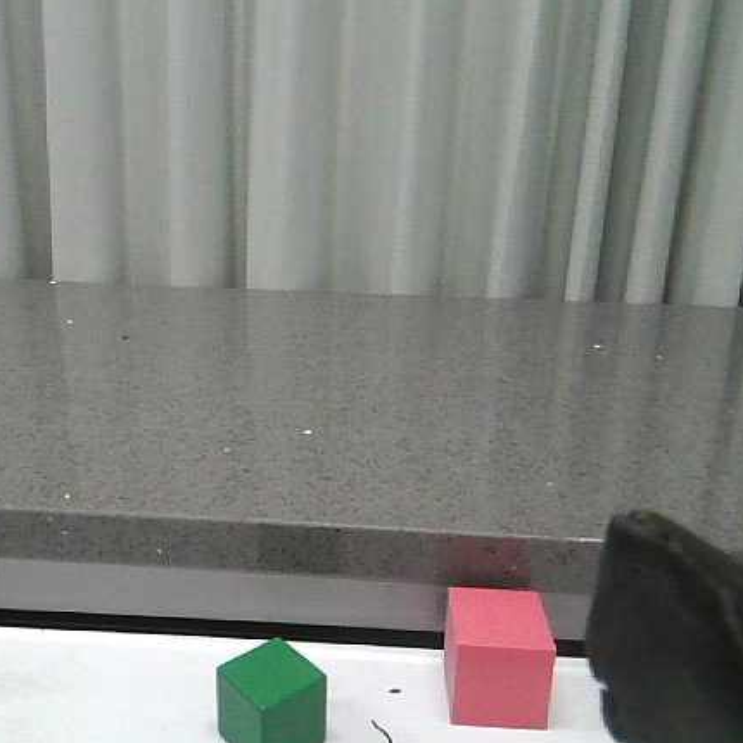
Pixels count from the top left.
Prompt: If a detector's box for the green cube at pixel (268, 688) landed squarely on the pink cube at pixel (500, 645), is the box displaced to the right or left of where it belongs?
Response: right

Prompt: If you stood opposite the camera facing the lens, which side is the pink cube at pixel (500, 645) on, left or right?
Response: left

